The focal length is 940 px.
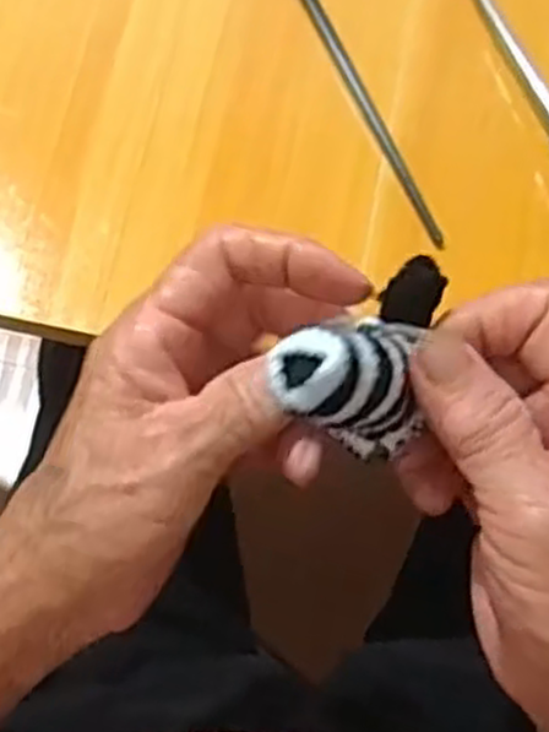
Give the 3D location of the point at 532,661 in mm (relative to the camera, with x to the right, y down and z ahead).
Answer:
(70, 81, 259)

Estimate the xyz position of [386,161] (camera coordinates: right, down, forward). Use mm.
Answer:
(49, -90, 452)

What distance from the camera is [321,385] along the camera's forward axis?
0.23 m

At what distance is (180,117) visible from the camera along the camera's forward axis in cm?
45.6

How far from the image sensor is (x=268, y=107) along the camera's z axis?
0.46 metres

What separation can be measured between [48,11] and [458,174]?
212 millimetres

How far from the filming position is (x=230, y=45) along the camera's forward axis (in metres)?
0.47

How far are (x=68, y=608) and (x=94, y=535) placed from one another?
28 millimetres

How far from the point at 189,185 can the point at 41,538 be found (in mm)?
223

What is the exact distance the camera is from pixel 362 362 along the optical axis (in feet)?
0.80

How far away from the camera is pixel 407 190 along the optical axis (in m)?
0.45

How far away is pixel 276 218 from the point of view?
43.5 cm

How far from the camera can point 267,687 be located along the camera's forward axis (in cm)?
42.3

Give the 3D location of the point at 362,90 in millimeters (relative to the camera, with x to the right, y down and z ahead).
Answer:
(38, -126, 467)

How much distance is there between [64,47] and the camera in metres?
0.47
